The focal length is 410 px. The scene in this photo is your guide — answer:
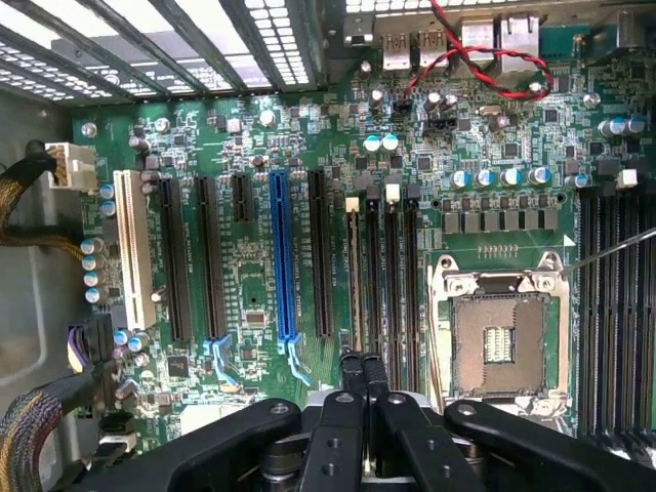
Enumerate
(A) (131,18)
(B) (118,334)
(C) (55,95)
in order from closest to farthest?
(A) (131,18), (C) (55,95), (B) (118,334)

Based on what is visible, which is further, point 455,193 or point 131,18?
point 455,193

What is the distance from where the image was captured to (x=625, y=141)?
210 millimetres

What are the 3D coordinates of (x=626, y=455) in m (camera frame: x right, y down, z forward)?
(0.156, 0.107, 0.209)

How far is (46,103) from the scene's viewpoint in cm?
21.0

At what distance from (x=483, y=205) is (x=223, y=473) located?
0.181 meters

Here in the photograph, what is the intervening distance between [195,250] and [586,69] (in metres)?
0.230

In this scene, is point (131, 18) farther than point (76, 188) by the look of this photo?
No

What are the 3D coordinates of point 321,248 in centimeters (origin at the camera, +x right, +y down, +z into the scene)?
(-0.3, -0.1, 21.5)

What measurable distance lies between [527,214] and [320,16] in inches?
5.46

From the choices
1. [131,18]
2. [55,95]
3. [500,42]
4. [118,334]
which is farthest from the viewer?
[118,334]

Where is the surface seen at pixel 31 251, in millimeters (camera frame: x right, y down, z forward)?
(-148, 1, 200)

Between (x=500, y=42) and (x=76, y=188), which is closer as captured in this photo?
(x=500, y=42)

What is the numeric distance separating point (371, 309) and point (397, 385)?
4.5 centimetres

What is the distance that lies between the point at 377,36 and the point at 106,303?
0.676 ft

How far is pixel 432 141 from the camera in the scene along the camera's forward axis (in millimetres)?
214

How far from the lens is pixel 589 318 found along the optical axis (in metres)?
0.215

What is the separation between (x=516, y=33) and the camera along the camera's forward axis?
179 mm

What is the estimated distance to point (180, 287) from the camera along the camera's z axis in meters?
0.225

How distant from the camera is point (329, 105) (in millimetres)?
216

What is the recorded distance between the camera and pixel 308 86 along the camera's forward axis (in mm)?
208

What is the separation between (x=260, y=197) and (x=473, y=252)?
0.391 ft

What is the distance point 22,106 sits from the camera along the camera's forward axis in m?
0.198
